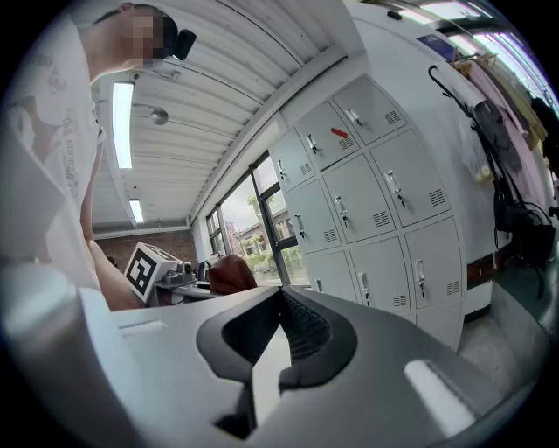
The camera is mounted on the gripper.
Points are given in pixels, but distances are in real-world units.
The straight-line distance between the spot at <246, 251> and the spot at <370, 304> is 239.2 cm.
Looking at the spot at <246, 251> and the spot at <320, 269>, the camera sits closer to the spot at <320, 269>.
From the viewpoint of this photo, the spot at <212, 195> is 286.7 cm away.
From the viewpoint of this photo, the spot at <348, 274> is 67.3 cm away.
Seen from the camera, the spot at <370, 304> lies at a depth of 58.3 cm.
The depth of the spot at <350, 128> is 58.9 cm.
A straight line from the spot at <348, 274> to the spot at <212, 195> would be 307.2 cm long.
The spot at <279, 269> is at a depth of 196.2 cm.
